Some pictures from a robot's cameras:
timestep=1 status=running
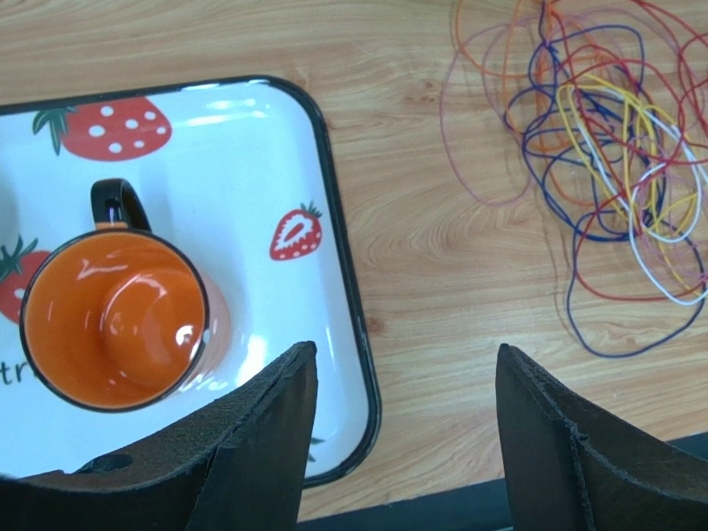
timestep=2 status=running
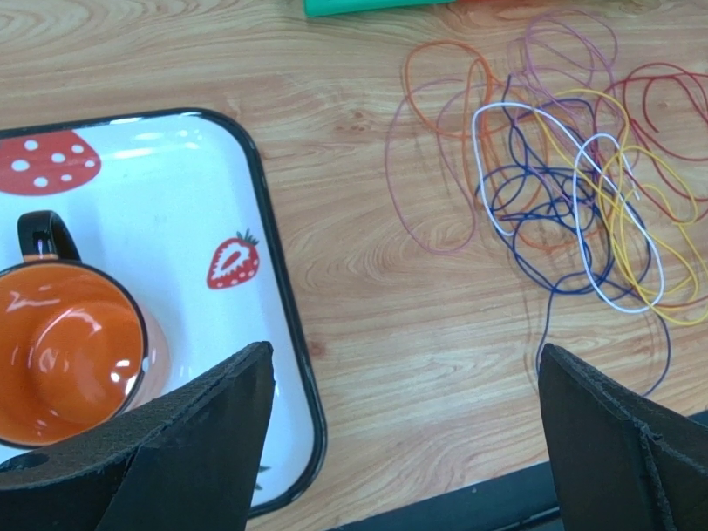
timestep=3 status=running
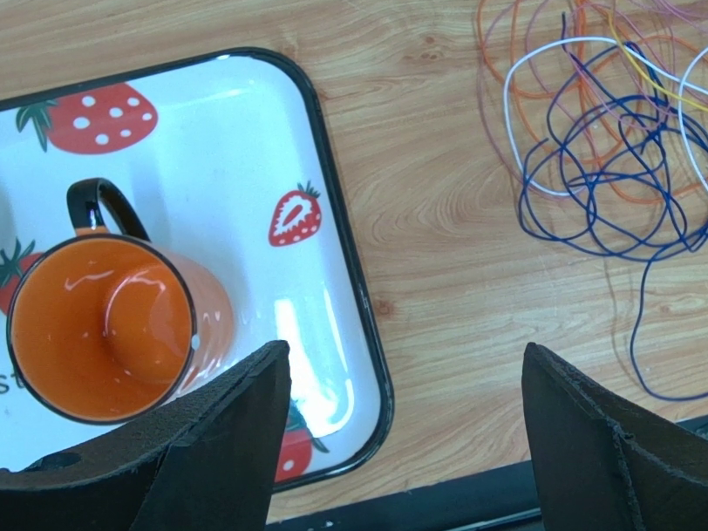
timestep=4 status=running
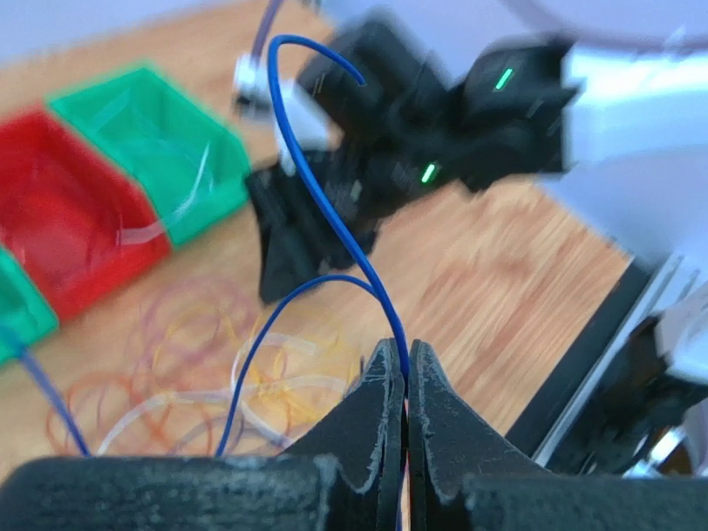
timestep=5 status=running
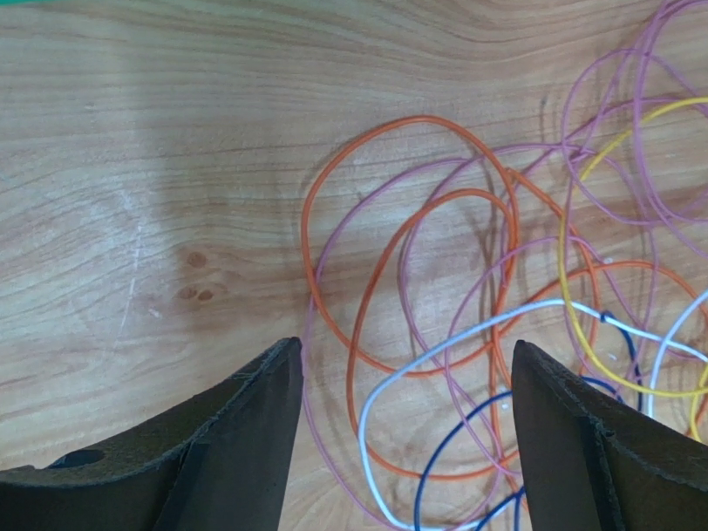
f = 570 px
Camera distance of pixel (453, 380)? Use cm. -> 20.2
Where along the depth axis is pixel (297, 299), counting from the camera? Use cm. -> 18.4
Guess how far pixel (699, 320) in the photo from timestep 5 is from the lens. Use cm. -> 22.0
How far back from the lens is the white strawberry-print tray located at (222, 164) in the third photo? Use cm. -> 36.4
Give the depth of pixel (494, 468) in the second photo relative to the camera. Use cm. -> 38.5
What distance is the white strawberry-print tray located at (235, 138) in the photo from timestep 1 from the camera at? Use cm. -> 38.8
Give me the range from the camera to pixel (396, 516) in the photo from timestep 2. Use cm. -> 37.0
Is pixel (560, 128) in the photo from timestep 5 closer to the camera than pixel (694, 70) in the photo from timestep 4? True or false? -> true
